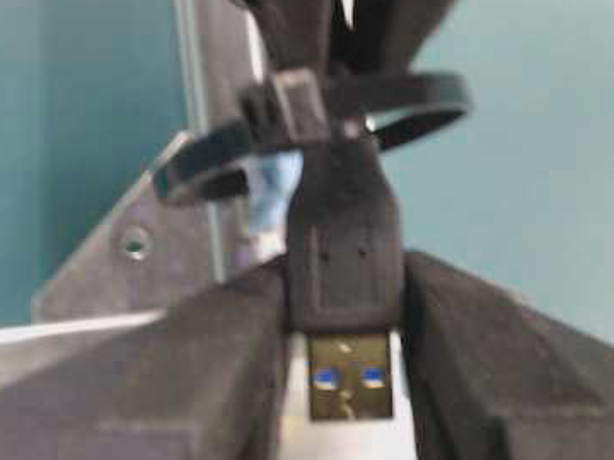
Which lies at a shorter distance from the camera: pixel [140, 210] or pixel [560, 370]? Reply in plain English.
Depth-wise, of pixel [140, 210] and pixel [560, 370], the nearer is pixel [560, 370].
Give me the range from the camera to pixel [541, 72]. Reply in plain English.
From the lens, pixel [541, 72] is about 22.3 centimetres away.
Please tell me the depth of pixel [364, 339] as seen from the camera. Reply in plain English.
The z-distance from the camera to pixel [364, 339] is 12.9 centimetres.
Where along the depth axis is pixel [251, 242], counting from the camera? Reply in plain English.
Pixel [251, 242] has a depth from the camera of 17.6 centimetres.
